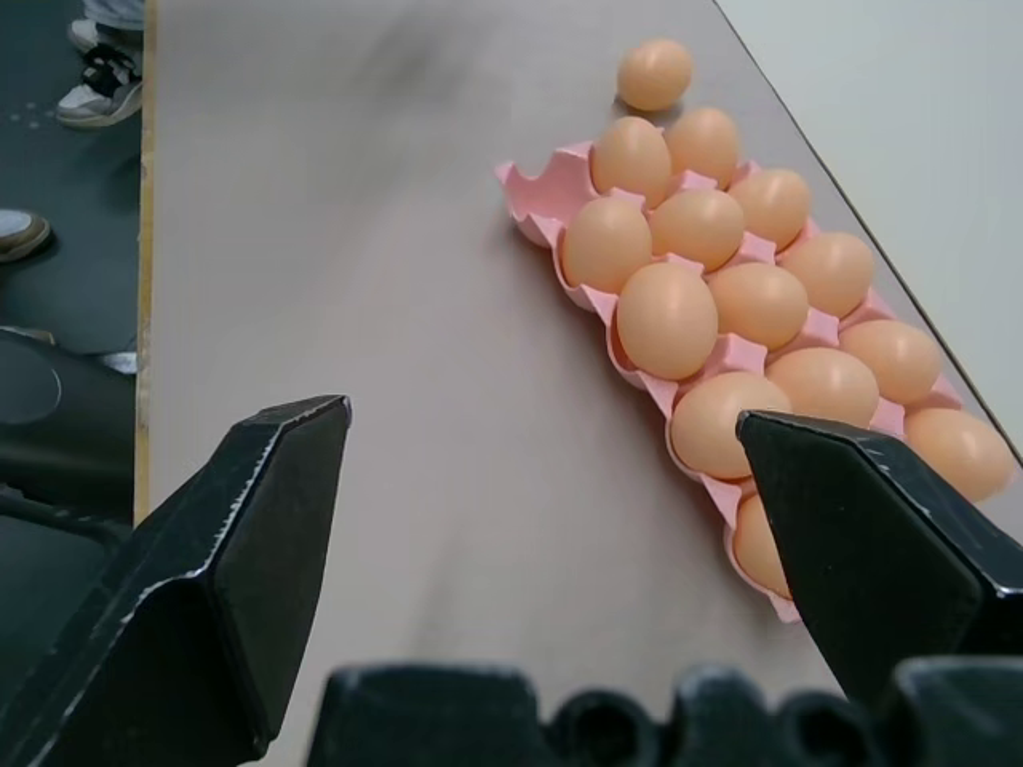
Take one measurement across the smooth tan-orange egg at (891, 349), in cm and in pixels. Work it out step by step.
Physical size ≈ 3.7 cm
Endpoints: (868, 322), (927, 391)
Size in pixels = √((927 − 868)² + (391 − 322)²) = 91 px
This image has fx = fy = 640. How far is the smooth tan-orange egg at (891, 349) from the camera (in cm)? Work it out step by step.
Distance from the camera = focal length × physical size / size in pixels = 640 × 3.7 / 91 = 26.0 cm
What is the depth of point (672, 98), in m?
0.371
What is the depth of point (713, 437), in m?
0.226
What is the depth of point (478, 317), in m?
0.283
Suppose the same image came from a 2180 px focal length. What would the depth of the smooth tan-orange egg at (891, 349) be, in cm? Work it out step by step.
Distance from the camera = focal length × physical size / size in pixels = 2180 × 3.7 / 91 = 88.6 cm
